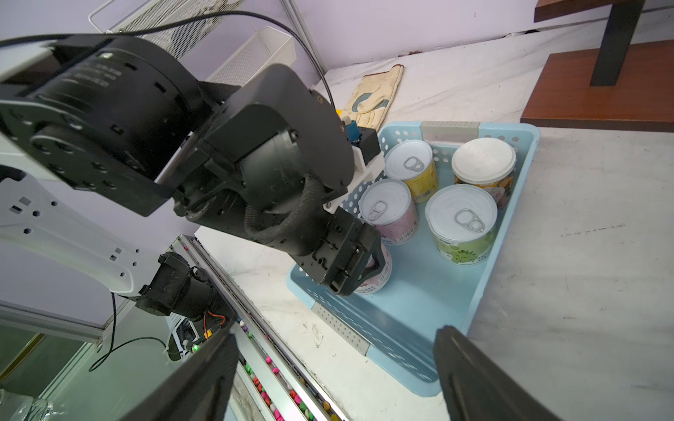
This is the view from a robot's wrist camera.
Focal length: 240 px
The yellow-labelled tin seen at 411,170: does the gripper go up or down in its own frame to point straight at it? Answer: Down.
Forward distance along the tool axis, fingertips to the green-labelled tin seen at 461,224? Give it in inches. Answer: 6.7 in.
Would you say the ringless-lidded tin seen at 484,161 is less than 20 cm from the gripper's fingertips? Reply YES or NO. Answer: NO.
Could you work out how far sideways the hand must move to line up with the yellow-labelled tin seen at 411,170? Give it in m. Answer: Right: 0.113 m.
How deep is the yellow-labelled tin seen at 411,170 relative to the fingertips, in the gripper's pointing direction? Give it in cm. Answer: 27.2 cm.
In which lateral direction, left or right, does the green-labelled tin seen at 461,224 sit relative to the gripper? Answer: Right.
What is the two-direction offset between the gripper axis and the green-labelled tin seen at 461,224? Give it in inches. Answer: Right: 5.7 in; down: 2.0 in.
